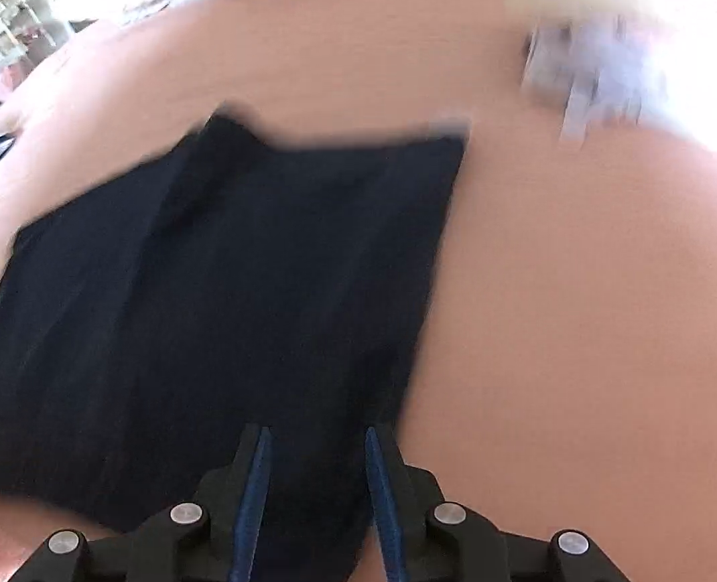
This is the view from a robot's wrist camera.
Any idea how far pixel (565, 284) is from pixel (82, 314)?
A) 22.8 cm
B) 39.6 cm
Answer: A)
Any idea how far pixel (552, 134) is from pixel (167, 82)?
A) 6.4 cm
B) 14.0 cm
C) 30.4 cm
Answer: C)
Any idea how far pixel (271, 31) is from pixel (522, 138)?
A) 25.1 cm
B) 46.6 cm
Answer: A)
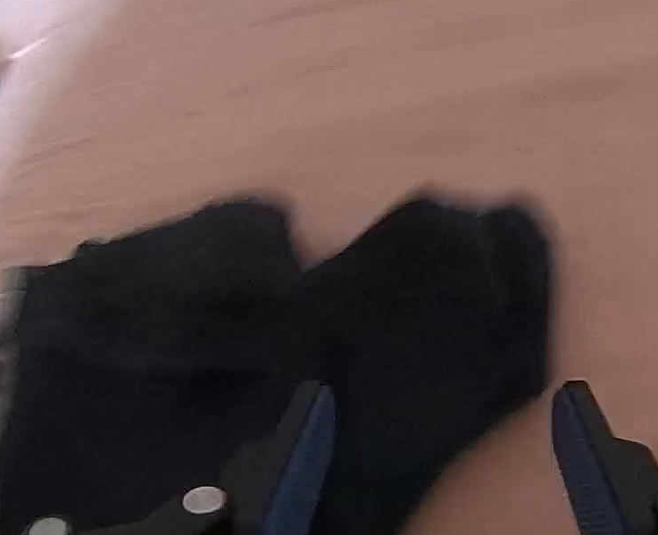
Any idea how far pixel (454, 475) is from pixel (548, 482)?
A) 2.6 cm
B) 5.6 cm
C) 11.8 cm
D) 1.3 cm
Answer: A)
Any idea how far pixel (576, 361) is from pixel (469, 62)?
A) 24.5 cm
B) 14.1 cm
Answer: B)
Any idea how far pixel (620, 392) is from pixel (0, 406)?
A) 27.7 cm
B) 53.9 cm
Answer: A)
